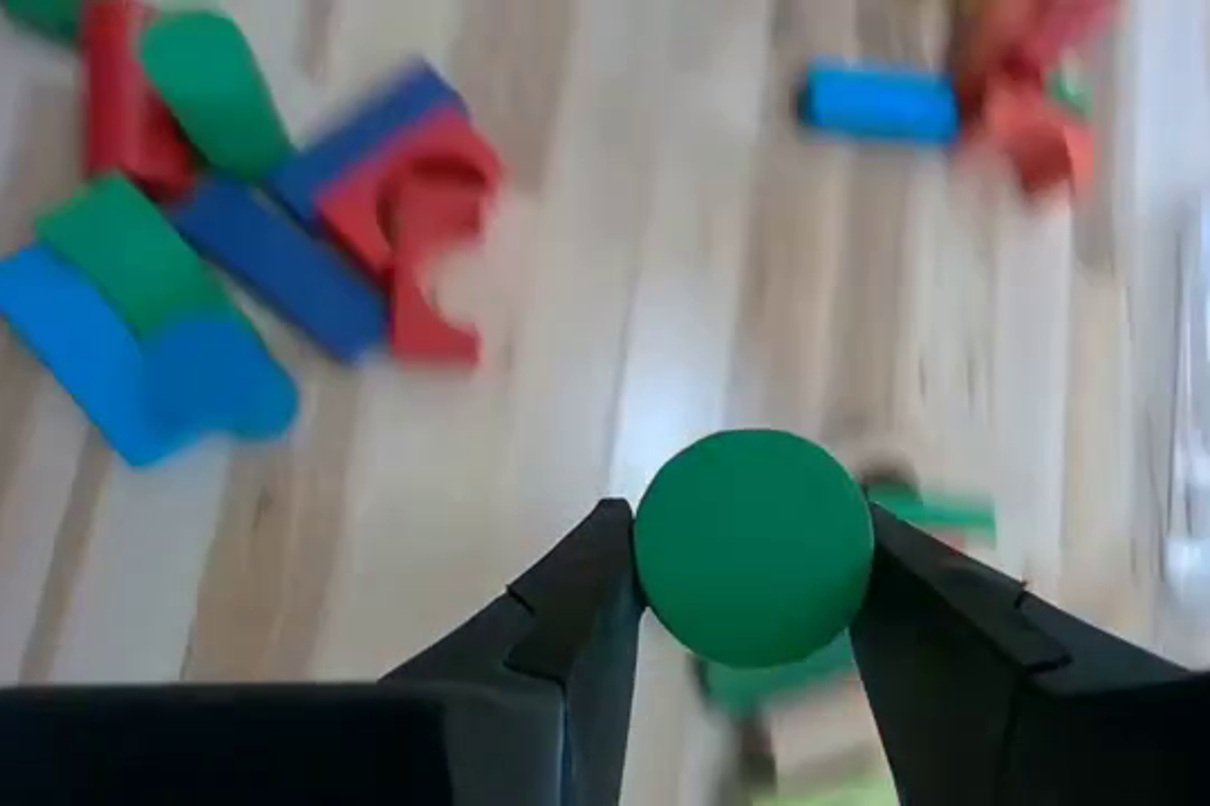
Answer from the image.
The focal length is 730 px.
Operator: How wide is the blue cylinder where the fingers would close on it? Answer in cm. Digits only.
Robot: 3.2
Operator: Compute the depth of the blue cylinder in camera coordinates. Answer in cm. Digits only.
Robot: 32.9
Operator: How far from the camera would you say the small blue block at (x=43, y=294) is? Answer in cm. Digits only.
Robot: 22.8
